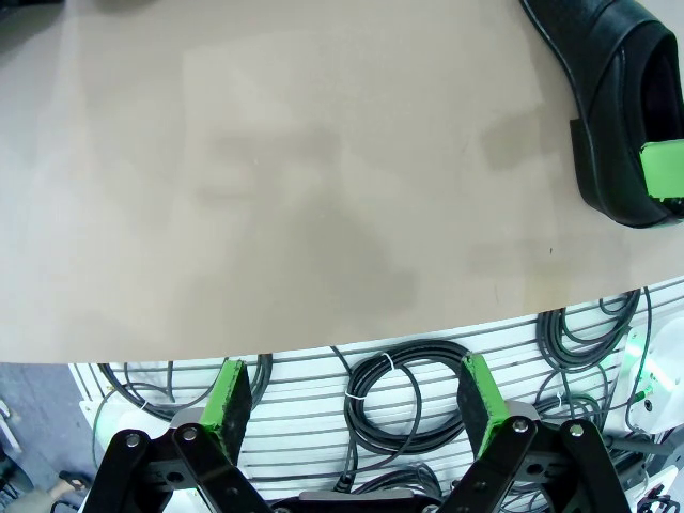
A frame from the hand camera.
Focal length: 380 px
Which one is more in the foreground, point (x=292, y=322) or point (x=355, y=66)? Point (x=355, y=66)
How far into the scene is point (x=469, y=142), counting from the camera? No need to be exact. 10 inches
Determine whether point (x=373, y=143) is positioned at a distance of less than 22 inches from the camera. Yes
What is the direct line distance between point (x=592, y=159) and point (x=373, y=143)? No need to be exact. 6 inches
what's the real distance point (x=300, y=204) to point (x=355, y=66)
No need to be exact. 4 inches
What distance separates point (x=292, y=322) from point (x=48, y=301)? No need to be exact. 9 inches
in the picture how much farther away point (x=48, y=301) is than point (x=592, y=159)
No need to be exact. 2 inches
